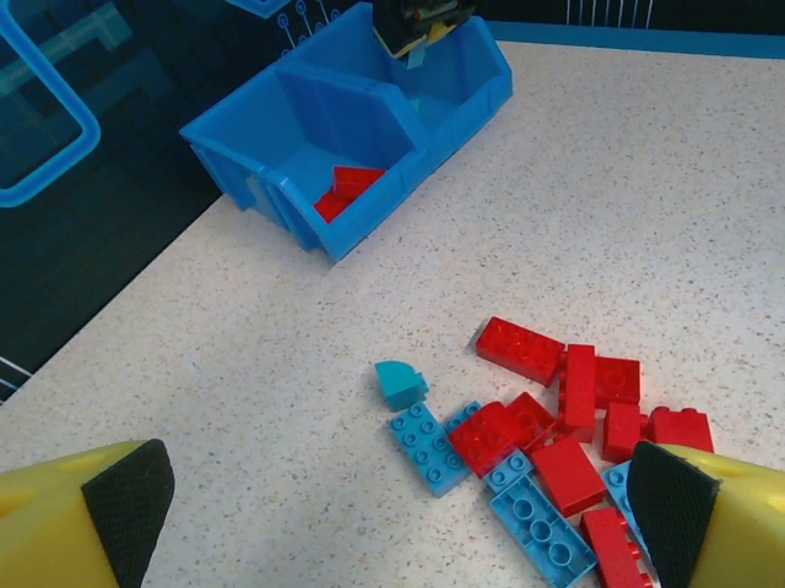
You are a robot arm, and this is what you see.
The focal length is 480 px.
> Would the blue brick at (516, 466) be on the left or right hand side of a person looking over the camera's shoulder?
right
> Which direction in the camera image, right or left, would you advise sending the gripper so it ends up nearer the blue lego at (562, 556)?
right
